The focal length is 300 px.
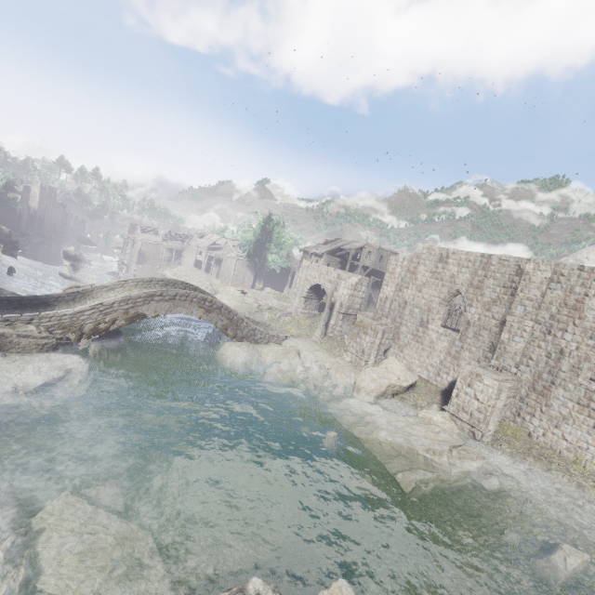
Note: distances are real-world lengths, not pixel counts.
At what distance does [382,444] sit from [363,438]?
103cm

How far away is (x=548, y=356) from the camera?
1652cm

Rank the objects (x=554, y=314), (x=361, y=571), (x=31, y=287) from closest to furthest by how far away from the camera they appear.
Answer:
(x=361, y=571) → (x=554, y=314) → (x=31, y=287)

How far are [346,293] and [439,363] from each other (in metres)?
10.4

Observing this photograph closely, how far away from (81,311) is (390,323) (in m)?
21.6

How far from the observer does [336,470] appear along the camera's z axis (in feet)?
43.5

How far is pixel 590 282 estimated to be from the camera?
15594 millimetres

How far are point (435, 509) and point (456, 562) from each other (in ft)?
6.54

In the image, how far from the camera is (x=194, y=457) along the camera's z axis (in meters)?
12.5

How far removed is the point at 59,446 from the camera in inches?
436

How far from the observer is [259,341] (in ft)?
82.4

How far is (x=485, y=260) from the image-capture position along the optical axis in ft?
64.6

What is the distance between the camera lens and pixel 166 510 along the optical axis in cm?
980

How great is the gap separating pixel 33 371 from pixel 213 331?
13.3m

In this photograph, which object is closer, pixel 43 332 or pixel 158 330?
pixel 43 332

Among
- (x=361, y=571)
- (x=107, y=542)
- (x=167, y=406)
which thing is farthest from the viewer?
(x=167, y=406)

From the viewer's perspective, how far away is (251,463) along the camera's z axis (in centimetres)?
1281

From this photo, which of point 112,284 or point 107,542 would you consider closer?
point 107,542

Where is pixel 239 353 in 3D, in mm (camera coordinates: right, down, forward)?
(-4303, 4165, 22031)

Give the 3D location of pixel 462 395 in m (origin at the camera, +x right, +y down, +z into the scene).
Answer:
(9.46, 5.63, 17.06)

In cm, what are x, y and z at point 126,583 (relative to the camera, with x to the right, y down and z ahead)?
(-423, 709, 738)

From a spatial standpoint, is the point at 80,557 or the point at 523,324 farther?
the point at 523,324

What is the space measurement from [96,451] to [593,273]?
24.6m
